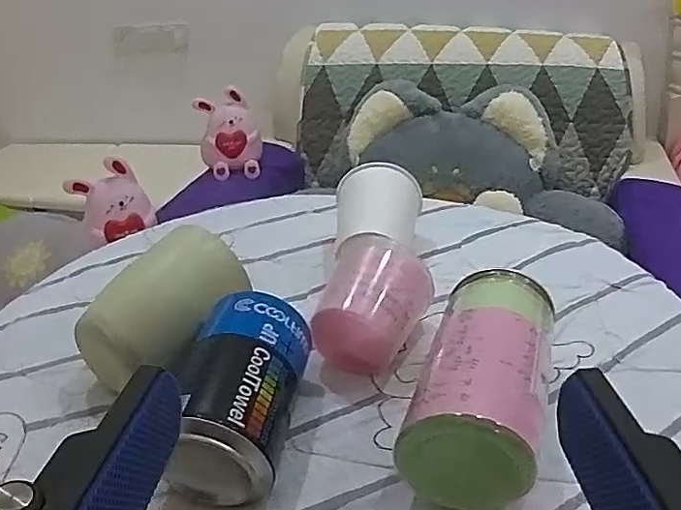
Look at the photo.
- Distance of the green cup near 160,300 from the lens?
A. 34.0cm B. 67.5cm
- A
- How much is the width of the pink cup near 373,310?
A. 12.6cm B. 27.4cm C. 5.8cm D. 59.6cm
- C
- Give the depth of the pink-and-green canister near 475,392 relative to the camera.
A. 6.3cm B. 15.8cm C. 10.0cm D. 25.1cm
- D
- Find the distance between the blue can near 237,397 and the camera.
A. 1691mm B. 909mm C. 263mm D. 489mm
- C
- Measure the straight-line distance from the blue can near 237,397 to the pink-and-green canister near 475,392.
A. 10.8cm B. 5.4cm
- A
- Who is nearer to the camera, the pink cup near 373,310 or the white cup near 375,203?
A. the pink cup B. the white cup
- A
